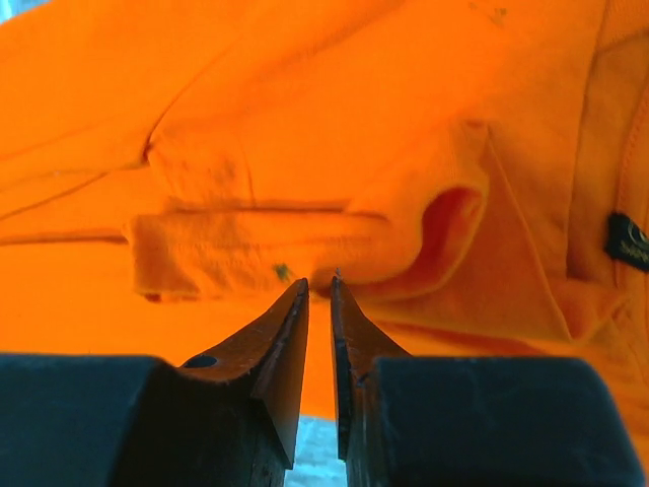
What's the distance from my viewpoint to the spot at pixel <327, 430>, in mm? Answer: 222
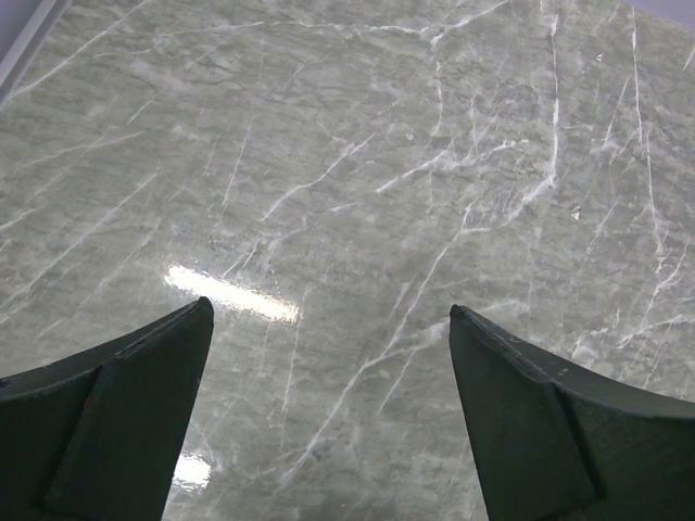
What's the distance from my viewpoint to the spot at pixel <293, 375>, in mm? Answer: 326
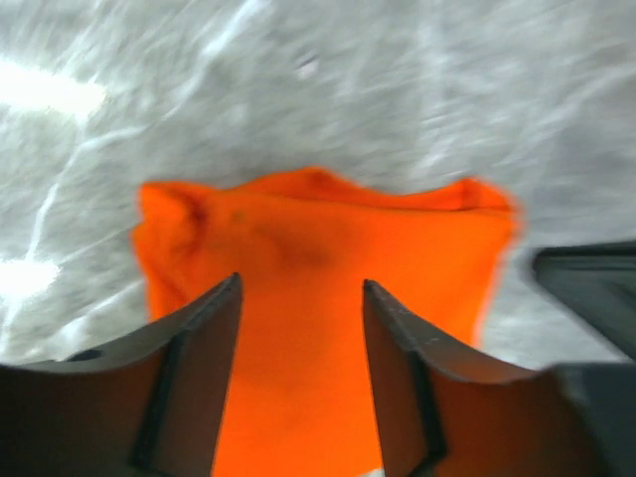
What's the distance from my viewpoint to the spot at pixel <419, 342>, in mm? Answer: 86
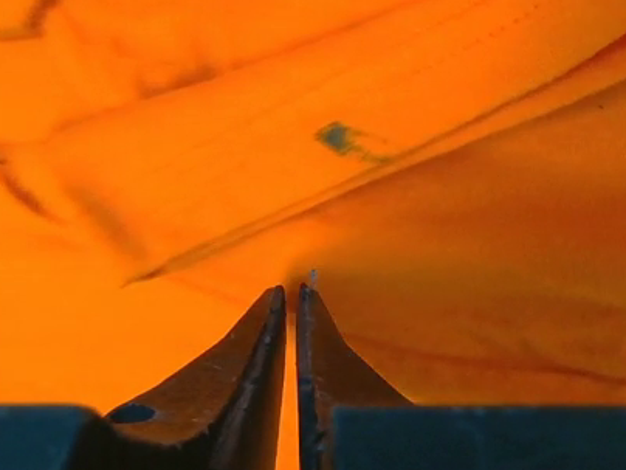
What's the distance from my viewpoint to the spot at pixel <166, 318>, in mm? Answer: 175
